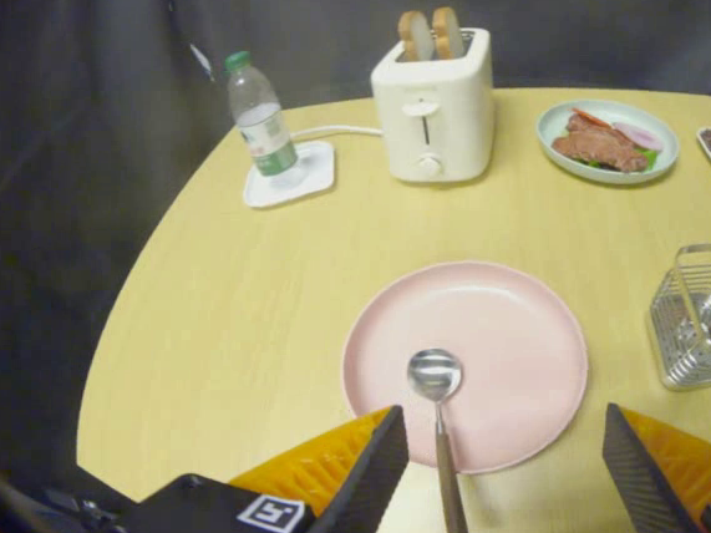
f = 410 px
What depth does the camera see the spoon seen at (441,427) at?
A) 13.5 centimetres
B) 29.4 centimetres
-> B) 29.4 centimetres
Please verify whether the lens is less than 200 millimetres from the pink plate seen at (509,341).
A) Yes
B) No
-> B) No
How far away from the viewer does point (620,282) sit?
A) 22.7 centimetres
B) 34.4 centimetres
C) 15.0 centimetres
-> B) 34.4 centimetres
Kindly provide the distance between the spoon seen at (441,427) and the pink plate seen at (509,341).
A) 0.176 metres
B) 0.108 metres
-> B) 0.108 metres
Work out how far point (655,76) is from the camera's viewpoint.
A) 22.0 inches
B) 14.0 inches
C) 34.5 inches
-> A) 22.0 inches
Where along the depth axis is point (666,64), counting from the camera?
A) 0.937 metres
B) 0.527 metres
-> B) 0.527 metres
